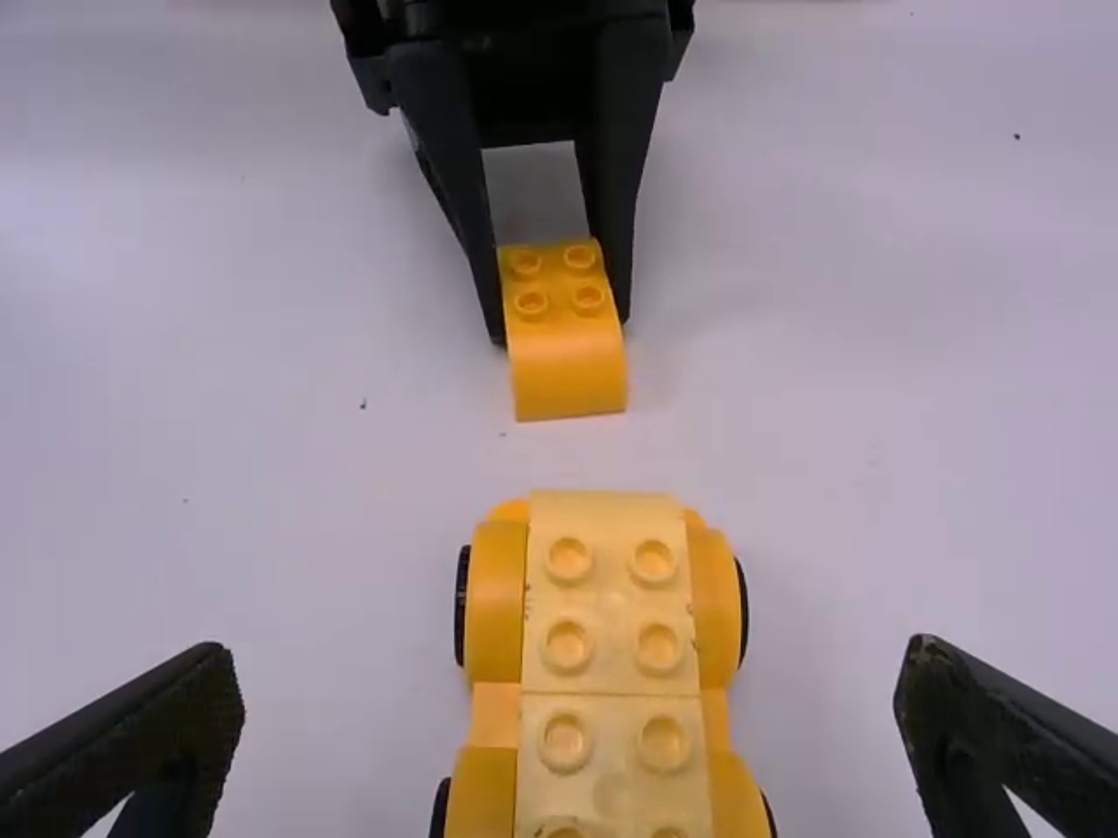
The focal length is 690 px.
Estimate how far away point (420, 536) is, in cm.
17.6
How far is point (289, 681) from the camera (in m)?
0.155
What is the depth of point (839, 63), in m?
0.315
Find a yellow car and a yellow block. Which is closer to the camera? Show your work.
Yellow car: at (603, 603), depth ~ 12.7 cm
Yellow block: at (561, 313), depth ~ 19.3 cm
Compare the depths: 12.7 < 19.3
Closer to the camera: yellow car
